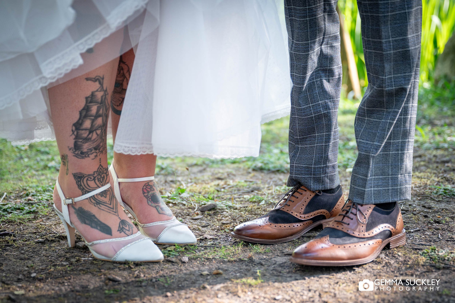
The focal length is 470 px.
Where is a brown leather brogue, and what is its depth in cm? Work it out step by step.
Location: (354, 236)
Edge pixels: (290, 260), (401, 218)
Span in pixels = sqrt((401 - 290)^2 + (260 - 218)^2) = 119 px
Physical span: about 27.5 cm
Distance from the camera = focal length * physical span / span in pixels = 470 * 27.5 / 119 = 108.6 cm
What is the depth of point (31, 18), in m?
0.967
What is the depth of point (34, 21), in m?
0.966
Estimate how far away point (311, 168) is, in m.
1.253
